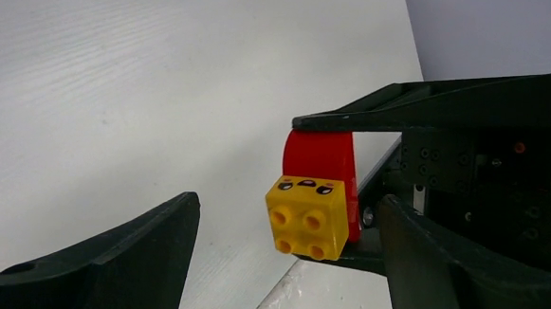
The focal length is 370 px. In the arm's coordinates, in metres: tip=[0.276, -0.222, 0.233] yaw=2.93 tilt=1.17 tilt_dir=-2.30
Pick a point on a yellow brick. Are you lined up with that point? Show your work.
Yellow brick: at (306, 206)
Spot straight below the gripper: (85, 188)
Offset right in the picture ≈ 0.012 m
Offset up in the picture ≈ -0.003 m
Picture right, in the arm's axes = (cos(yaw), sin(yaw)) = (cos(2.93), sin(2.93)) = (-0.978, 0.210)
Picture up, in the arm's axes = (-sin(yaw), cos(yaw)) = (-0.210, -0.978)
Move = offset right × picture right + offset up × picture up = 0.012 × (-0.978, 0.210) + (-0.003) × (-0.210, -0.978) = (-0.011, 0.005) m
Goal = tip + move = (0.276, -0.222) + (-0.011, 0.005) = (0.265, -0.217) m
Distance to move = √((-0.011)² + 0.005²) = 0.012 m
Lined up (within 0.02 m)? 0.012 < 0.02, so yes
